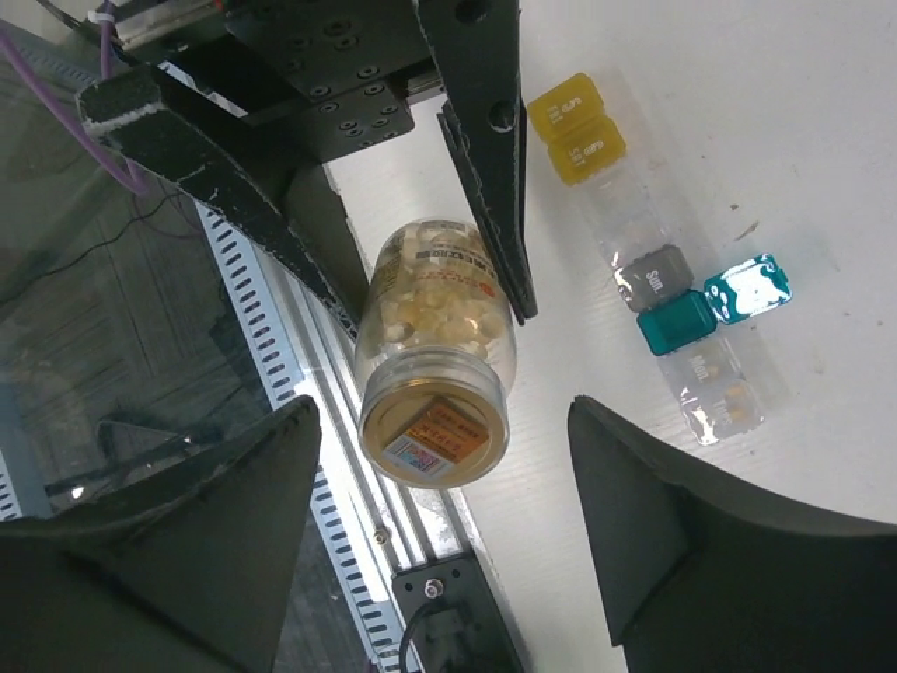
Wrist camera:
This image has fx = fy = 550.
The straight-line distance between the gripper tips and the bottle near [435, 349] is 1.7 centimeters.
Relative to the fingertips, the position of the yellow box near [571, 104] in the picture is higher.
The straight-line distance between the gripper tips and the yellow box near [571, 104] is 24.7 centimeters.
